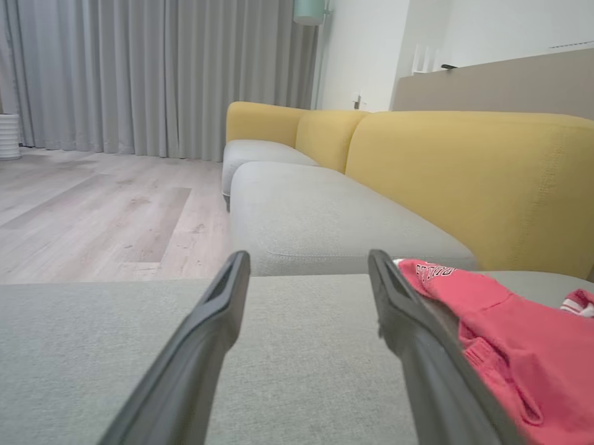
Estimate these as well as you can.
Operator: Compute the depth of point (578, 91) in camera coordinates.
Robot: ~32.5in
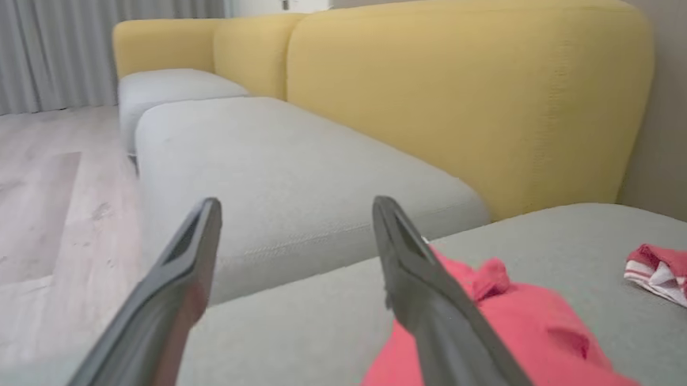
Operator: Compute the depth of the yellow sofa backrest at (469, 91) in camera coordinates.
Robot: ~30.8in
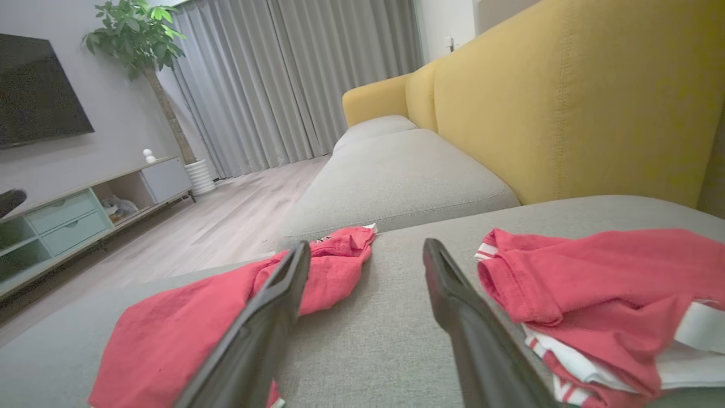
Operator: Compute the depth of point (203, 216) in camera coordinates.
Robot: ~89.9in
